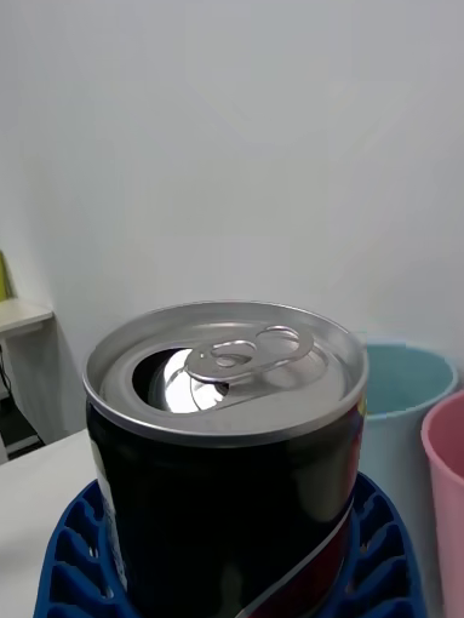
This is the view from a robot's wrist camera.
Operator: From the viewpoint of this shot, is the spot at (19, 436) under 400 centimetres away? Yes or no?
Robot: yes
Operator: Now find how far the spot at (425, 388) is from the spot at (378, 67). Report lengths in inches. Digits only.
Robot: 11.5
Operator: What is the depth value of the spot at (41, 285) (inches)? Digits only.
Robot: 63.8
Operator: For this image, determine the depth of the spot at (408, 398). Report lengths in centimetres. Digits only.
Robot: 46.6
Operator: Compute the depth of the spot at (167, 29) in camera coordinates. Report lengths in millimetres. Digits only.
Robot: 655
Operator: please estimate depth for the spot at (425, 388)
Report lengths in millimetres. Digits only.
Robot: 445
